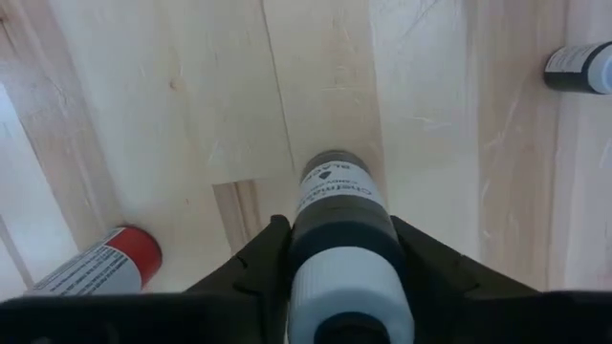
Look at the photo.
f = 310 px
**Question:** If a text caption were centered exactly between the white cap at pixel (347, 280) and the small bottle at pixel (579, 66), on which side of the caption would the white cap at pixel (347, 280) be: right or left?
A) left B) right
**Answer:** A

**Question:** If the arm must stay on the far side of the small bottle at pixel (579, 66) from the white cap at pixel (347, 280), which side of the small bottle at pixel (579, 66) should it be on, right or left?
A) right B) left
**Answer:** A

